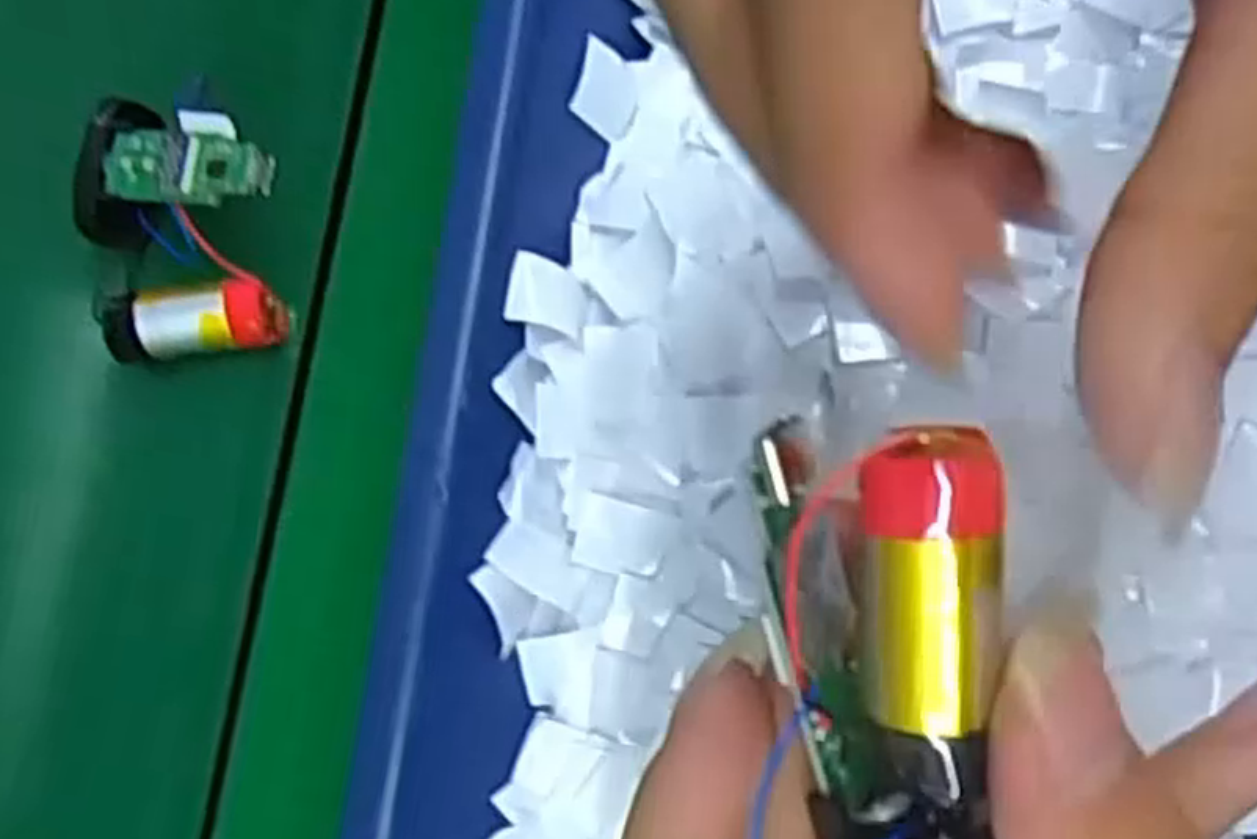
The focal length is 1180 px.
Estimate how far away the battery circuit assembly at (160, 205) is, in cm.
26.0
